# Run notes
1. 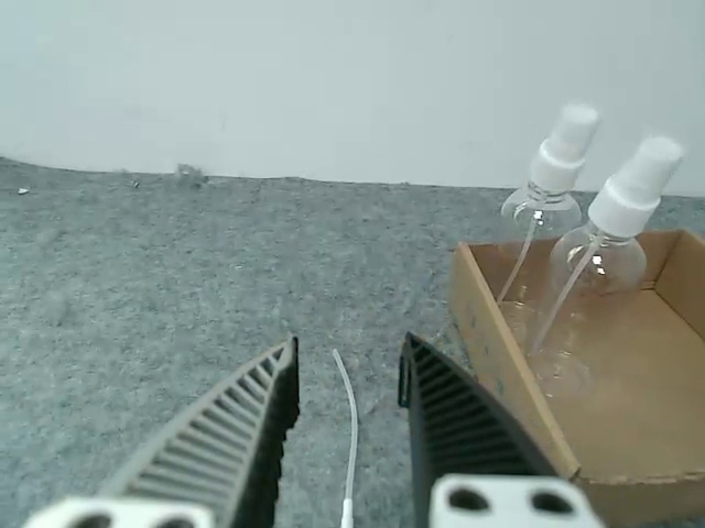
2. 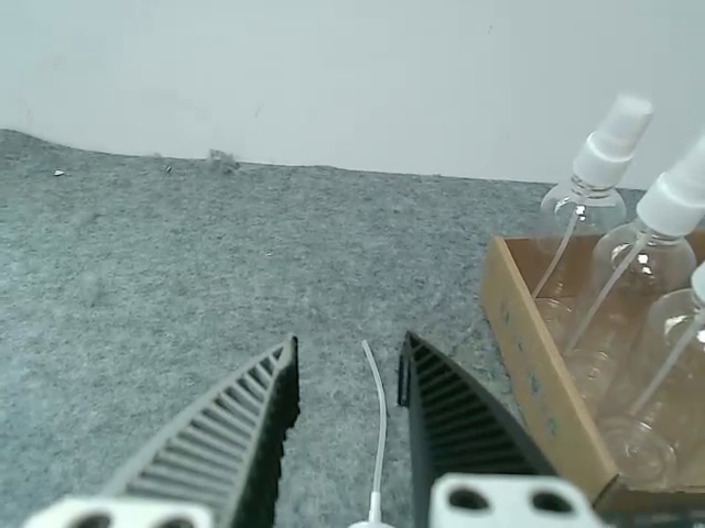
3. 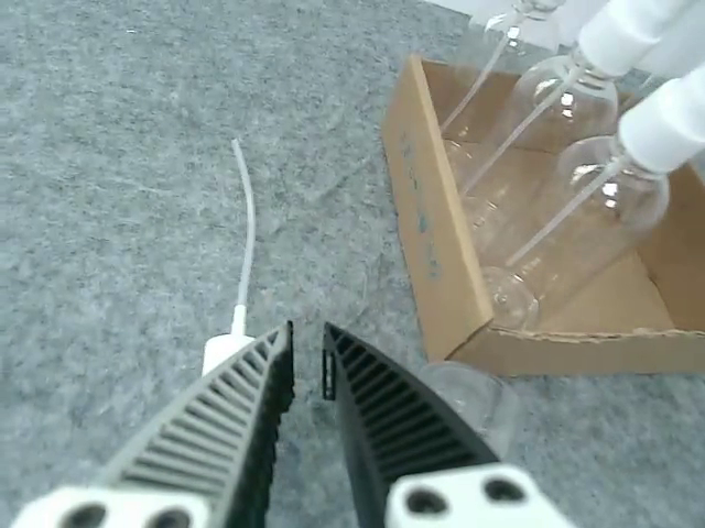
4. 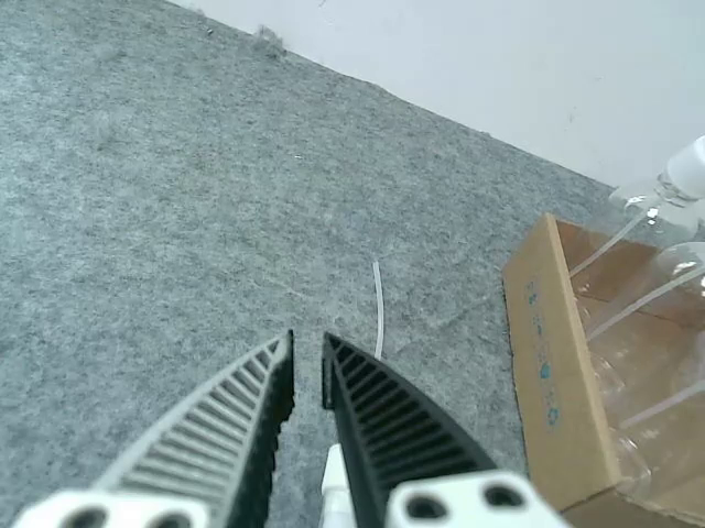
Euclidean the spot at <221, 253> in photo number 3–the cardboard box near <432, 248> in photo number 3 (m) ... 0.095
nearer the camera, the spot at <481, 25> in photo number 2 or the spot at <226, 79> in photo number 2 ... spot at <481, 25> in photo number 2
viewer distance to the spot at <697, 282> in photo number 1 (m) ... 0.393
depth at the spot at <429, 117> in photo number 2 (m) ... 0.457
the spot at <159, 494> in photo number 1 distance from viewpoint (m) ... 0.080
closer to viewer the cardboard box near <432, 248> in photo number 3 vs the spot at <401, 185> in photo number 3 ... cardboard box near <432, 248> in photo number 3
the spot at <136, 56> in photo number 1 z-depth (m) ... 0.505
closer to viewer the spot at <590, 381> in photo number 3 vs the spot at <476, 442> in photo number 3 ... spot at <476, 442> in photo number 3
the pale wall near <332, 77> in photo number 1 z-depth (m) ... 0.507
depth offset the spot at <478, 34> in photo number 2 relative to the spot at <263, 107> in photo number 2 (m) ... -0.075
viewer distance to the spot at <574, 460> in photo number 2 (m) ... 0.212
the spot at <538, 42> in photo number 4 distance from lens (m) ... 0.403
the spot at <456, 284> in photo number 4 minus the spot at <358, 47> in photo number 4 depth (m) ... -0.131
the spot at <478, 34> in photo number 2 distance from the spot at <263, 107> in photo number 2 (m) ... 0.203
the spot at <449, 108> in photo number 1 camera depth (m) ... 0.523
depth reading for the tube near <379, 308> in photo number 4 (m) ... 0.292
